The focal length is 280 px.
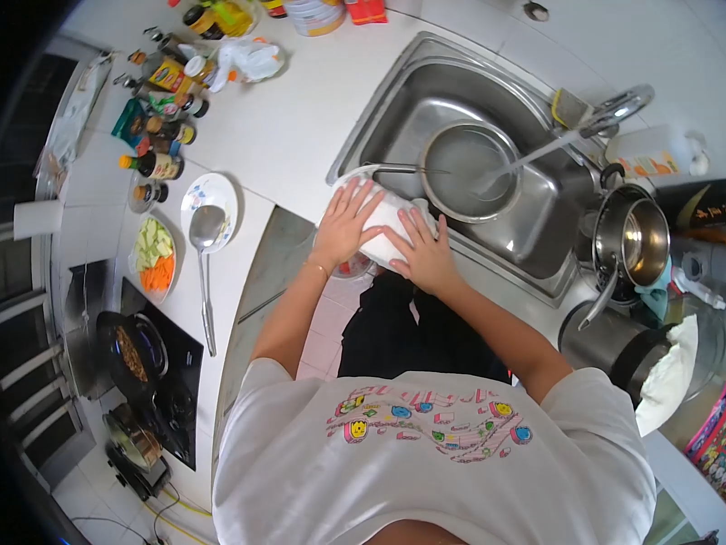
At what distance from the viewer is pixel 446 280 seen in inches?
18.16

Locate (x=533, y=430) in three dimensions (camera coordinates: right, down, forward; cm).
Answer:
(15.1, 14.6, 18.8)

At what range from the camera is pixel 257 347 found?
374 millimetres

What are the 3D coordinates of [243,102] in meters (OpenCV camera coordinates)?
(-0.315, -0.421, 0.555)

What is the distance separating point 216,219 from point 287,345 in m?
0.373

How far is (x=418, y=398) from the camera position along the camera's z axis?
278 mm

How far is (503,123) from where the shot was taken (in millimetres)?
578

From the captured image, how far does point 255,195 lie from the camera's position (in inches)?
21.77

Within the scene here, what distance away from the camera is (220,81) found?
38.5cm

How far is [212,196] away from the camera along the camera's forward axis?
0.556 metres

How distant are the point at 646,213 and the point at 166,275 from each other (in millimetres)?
1191

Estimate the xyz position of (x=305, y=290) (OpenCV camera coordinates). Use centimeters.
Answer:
(-8.8, 2.7, 42.1)

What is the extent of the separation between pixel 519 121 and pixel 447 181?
0.260 metres

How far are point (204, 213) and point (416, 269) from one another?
19.18 inches

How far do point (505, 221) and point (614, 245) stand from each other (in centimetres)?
39.8

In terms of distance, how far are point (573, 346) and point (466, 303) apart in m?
0.310

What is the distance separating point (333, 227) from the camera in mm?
510

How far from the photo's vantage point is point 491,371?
17.24 inches
